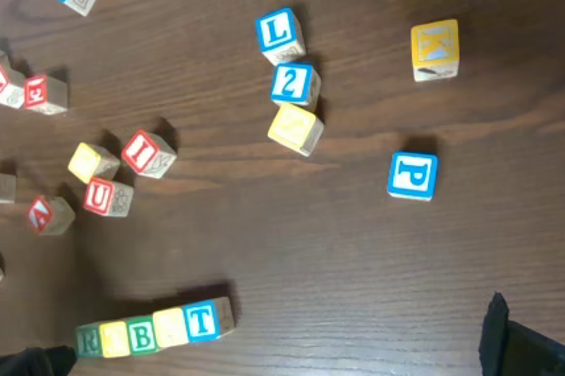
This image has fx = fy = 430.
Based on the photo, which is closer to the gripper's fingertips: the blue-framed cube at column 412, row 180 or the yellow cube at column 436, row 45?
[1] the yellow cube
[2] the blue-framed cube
[2] the blue-framed cube
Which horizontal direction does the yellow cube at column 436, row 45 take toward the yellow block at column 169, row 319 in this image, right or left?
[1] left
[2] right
[1] left
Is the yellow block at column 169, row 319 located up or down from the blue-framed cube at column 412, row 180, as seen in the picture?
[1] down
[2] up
[1] down
